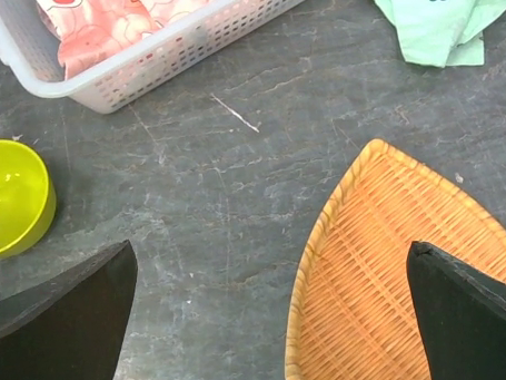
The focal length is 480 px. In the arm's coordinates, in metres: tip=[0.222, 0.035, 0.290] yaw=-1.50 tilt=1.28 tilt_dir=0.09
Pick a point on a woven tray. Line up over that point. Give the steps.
Woven tray: pixel (355, 352)
Going straight down, the gripper lands at: (291, 337)
Error right in the image ≈ 0.050 m
Error up in the image ≈ -0.009 m
Image right, in the arm's axes = (cos(yaw), sin(yaw)) = (cos(-1.50), sin(-1.50)) = (0.071, -0.997)
Image up, in the arm's axes = (-sin(yaw), cos(yaw)) = (0.997, 0.071)
Move = error right × image right + error up × image up = 0.050 × (0.071, -0.997) + (-0.009) × (0.997, 0.071) = (-0.005, -0.050) m
Target = tip + move = (0.222, 0.035) + (-0.005, -0.050) = (0.217, -0.015) m
Distance to move = √((-0.005)² + (-0.050)²) = 0.050 m
Lined up already (within 0.02 m)? 0.050 ≥ 0.02, so no
